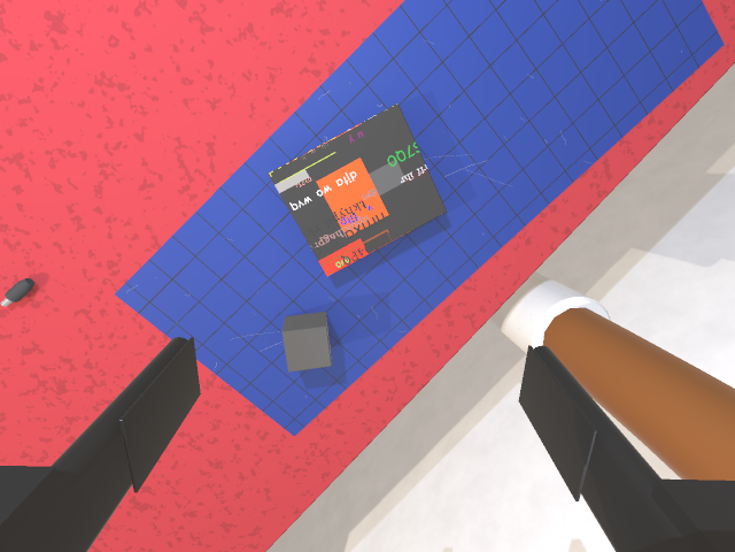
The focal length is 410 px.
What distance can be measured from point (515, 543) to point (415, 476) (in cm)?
27.8

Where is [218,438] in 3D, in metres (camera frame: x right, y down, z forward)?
(-0.157, 0.171, 0.427)

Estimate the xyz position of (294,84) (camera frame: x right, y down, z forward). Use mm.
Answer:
(-62, -164, 347)

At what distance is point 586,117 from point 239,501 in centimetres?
53.7

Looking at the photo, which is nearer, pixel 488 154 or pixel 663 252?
pixel 488 154

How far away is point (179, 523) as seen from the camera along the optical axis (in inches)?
17.64

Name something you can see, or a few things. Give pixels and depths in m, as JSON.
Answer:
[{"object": "box", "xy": [360, 190], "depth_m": 0.355}, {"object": "plug", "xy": [17, 291], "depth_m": 0.351}, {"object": "cube", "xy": [307, 342], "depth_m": 0.367}]

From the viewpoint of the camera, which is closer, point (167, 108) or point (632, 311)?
point (167, 108)

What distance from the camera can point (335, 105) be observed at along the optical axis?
35.5cm

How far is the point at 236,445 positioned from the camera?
432 mm

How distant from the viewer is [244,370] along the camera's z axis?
409mm

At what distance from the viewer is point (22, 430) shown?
0.397 meters

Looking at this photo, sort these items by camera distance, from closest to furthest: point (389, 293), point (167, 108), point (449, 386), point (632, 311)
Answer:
1. point (167, 108)
2. point (389, 293)
3. point (632, 311)
4. point (449, 386)

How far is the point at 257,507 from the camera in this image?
45.6 centimetres

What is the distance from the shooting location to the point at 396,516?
0.806 m

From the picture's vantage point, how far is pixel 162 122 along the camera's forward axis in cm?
34.2

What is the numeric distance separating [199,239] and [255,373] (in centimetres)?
14.4

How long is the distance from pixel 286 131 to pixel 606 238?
0.770m
